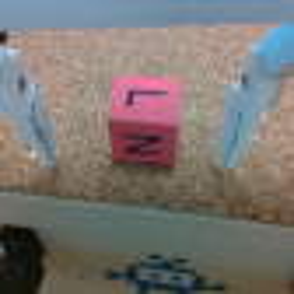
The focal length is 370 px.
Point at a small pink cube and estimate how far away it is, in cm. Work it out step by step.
Pixel: (145, 120)
Edge pixels: (140, 158), (146, 78)
Size in the image = √((146 - 140)² + (158 - 78)²) = 80 px
True size ≈ 4.3 cm
Distance from the camera = focal length · true size / size in the image = 370 · 4.3 / 80 = 19.9 cm
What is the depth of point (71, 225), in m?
0.226
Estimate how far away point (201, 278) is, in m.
0.268
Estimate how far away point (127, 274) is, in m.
0.281
